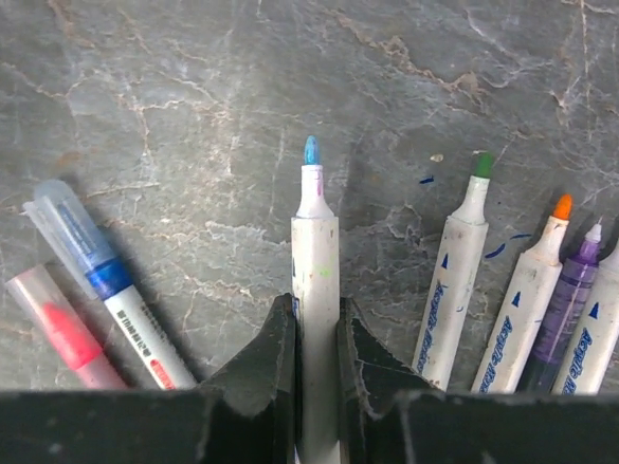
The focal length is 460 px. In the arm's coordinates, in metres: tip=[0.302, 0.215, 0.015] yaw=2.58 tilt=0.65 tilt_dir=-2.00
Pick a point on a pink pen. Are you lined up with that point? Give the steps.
Pink pen: pixel (33, 290)
Spot straight below the gripper: (322, 299)
Gap right in the picture ≈ -0.103 m
Gap up in the picture ≈ 0.002 m
Picture right, in the arm's axes = (cos(yaw), sin(yaw)) = (cos(2.58), sin(2.58)) = (-0.846, 0.533)
Picture up, in the arm's axes = (-sin(yaw), cos(yaw)) = (-0.533, -0.846)
Move = gap right · picture right + gap up · picture up = -0.103 · (-0.846, 0.533) + 0.002 · (-0.533, -0.846) = (0.086, -0.057) m
New position = tip + move = (0.302, 0.215) + (0.086, -0.057) = (0.388, 0.158) m
Length of the move = √(0.086² + (-0.057)²) = 0.103 m
Lined up (within 0.02 m)? 0.103 ≥ 0.02, so no
